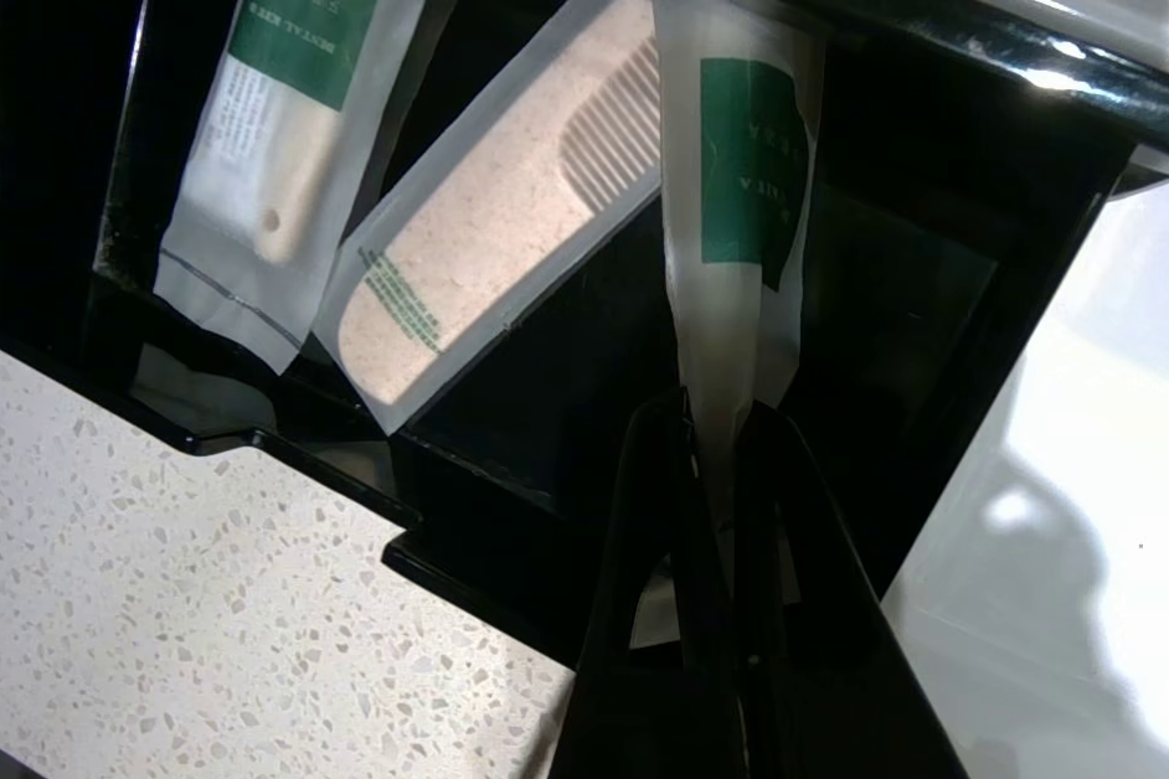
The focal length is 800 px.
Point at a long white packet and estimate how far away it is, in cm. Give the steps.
Location: (310, 63)
Endpoints: (197, 133), (357, 189)
Size in pixels = √((357 − 197)² + (189 − 133)²) = 170 px
Actual size ≈ 3.7 cm
Depth = focal length × actual size / size in pixels = 800 × 3.7 / 170 = 17.4 cm
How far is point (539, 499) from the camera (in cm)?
18.5
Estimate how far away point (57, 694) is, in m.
0.257
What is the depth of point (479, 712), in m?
0.217
